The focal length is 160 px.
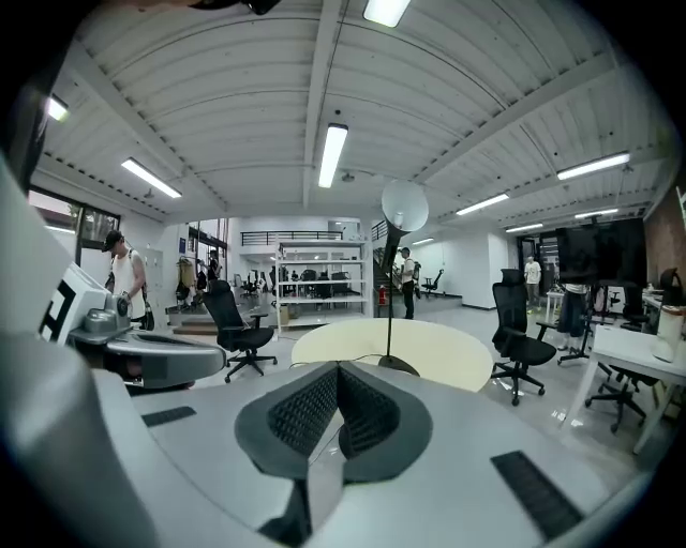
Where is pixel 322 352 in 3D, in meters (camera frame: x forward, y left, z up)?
(0.783, 0.088, -0.360)

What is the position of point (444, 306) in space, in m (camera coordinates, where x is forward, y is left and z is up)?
(5.066, -3.638, -0.874)

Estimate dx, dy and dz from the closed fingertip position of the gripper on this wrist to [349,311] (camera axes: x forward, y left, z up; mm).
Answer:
(4125, -281, -751)

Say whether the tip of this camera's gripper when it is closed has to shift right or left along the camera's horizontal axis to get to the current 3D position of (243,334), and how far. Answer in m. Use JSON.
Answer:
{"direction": "left", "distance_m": 1.144}

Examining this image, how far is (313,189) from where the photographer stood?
10.586 feet

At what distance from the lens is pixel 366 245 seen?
3866 mm

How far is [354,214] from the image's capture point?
411.0 centimetres

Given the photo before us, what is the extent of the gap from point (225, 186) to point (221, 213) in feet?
3.492

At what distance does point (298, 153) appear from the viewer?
2045 millimetres

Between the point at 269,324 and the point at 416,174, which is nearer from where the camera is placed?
the point at 416,174

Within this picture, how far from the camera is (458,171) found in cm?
225.6

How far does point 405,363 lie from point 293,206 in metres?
4.135

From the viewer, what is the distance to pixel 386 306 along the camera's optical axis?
4.063 meters

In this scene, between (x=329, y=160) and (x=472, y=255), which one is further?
(x=472, y=255)

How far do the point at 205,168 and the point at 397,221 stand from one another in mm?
3326

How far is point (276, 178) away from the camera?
8.666 ft

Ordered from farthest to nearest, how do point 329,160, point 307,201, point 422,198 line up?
point 307,201
point 329,160
point 422,198

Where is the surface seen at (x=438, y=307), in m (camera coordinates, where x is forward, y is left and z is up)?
(5.035, -3.395, -0.896)

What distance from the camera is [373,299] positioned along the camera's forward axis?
13.174 ft

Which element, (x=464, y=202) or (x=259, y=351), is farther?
(x=464, y=202)

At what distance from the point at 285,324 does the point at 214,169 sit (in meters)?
3.223

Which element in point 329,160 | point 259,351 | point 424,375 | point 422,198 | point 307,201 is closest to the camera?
point 422,198

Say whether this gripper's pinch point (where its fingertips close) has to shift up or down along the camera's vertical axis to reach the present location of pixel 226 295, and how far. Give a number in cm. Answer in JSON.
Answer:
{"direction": "down", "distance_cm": 13.1}

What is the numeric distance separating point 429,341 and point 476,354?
10.72 inches

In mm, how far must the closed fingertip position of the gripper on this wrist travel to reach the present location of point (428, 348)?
861

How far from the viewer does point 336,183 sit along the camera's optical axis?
3015 millimetres

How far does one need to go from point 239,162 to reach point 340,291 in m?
3.533
